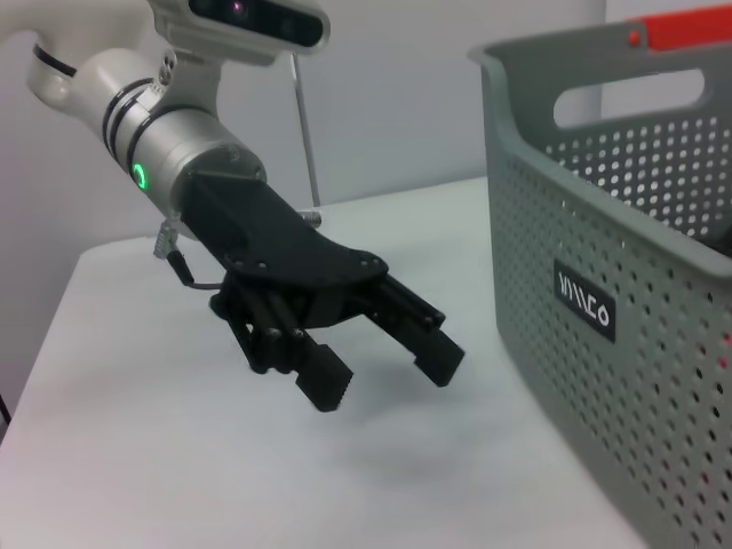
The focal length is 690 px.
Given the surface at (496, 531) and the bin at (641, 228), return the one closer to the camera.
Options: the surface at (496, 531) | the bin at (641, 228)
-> the bin at (641, 228)
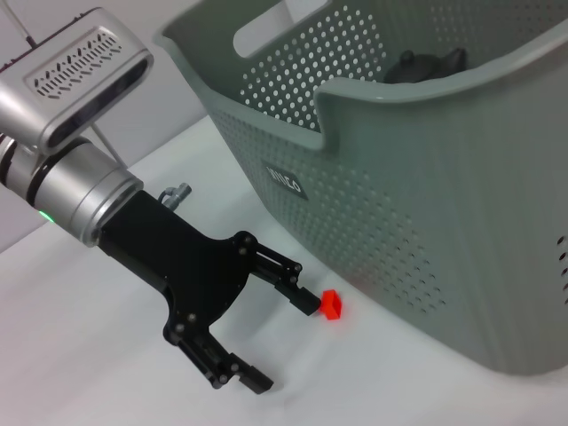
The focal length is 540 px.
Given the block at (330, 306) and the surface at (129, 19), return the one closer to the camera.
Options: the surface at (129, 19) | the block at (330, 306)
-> the block at (330, 306)
